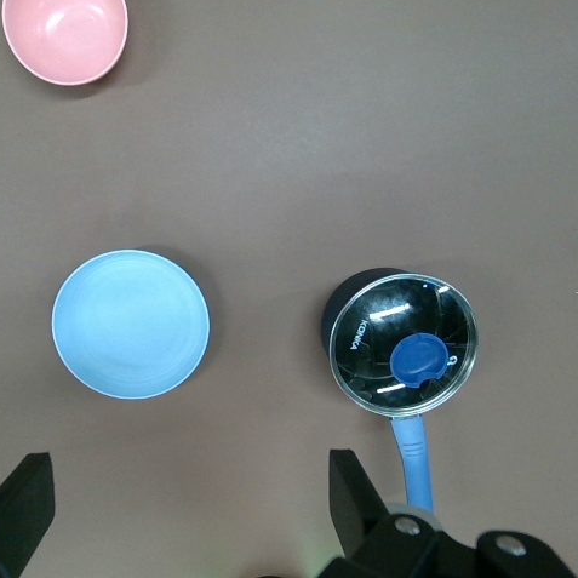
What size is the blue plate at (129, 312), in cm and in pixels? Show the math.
Physical size ~ 19.7 cm
Edges: (52, 324), (209, 324)
Size in the image = 209 - 52 = 157 px
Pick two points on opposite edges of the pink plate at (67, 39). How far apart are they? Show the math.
Physical size ~ 12.9 cm
Edges: (7, 40), (125, 40)
Size in the image = 125 - 7 = 118 px
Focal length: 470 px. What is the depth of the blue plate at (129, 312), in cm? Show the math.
Depth = focal length * physical size / size in the image = 470 * 19.7 / 157 = 59.0 cm
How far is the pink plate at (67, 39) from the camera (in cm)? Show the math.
Depth = focal length * physical size / size in the image = 470 * 12.9 / 118 = 51.4 cm
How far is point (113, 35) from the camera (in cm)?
54.1
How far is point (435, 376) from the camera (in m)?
0.524
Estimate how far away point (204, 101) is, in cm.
56.4
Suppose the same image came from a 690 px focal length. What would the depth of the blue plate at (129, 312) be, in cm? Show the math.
Depth = focal length * physical size / size in the image = 690 * 19.7 / 157 = 86.6 cm
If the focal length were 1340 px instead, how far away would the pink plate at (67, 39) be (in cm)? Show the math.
Depth = focal length * physical size / size in the image = 1340 * 12.9 / 118 = 146.5 cm
